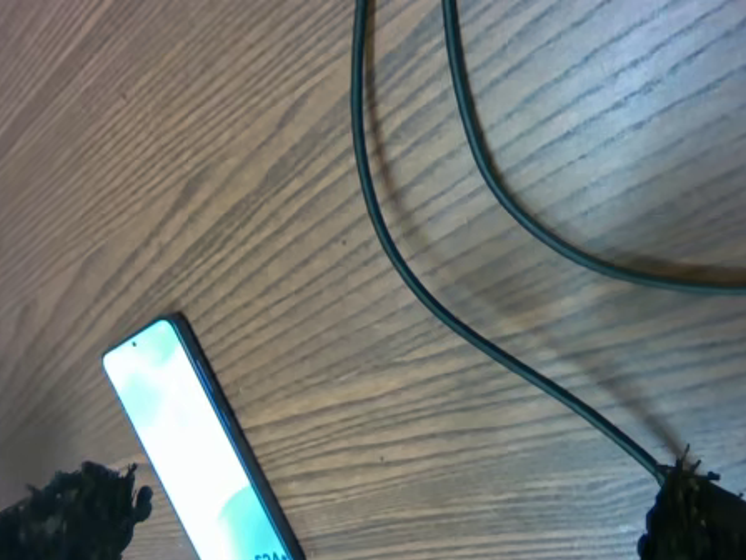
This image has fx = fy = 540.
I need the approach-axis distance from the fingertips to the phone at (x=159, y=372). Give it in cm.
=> Roughly 18.2 centimeters.
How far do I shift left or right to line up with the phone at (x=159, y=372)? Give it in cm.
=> 13.3 centimeters left.
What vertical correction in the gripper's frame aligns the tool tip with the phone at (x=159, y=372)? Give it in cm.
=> 9.1 centimeters down.
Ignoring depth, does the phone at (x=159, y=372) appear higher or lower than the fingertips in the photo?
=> Higher.
